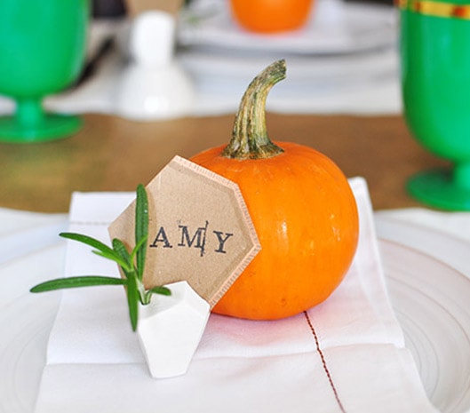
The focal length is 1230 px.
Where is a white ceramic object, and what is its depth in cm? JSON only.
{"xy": [153, 72], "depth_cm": 99.7}
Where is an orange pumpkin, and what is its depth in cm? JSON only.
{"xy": [284, 213], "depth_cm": 53.1}
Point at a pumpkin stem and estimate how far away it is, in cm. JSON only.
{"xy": [255, 118], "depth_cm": 54.3}
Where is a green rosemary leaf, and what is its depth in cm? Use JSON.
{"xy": [76, 282], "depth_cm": 49.8}
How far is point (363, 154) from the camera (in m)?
0.875
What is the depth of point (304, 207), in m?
0.535
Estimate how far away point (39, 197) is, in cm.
77.6
